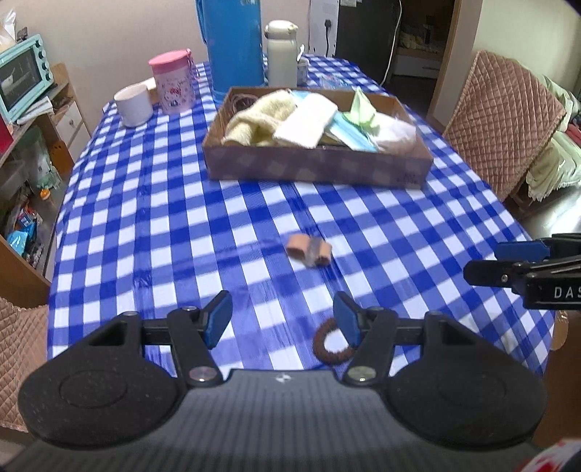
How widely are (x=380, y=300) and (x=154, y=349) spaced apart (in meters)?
0.257

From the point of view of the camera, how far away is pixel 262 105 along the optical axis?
0.390 meters

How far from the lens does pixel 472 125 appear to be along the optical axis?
835 mm

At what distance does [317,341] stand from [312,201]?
19.7 cm

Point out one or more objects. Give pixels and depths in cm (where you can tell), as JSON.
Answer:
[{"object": "cream knitted cloth", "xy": [261, 116], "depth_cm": 37.7}, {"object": "bench", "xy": [163, 203], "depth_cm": 37.8}, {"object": "cardboard box", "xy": [316, 167], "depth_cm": 37.5}, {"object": "white mug", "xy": [134, 105], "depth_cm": 49.0}, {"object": "brown ring-shaped hair tie", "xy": [332, 341]}, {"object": "folded white cloth", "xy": [307, 122], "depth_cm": 37.9}]

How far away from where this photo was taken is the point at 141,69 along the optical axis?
1.002m

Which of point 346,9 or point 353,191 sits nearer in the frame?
point 353,191

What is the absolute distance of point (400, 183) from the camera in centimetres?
39.0

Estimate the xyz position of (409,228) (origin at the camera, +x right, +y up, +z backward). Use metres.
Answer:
(0.176, 0.002, -0.351)

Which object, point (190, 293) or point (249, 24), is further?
point (249, 24)

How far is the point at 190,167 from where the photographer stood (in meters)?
0.429

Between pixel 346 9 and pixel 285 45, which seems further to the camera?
pixel 346 9

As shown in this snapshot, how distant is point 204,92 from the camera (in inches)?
24.40

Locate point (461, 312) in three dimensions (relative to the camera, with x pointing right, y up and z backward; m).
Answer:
(0.221, -0.102, -0.272)

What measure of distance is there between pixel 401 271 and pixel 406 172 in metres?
0.155

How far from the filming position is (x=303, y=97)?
0.437m

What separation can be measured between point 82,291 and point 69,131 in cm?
109.0

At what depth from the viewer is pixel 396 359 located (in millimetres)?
243
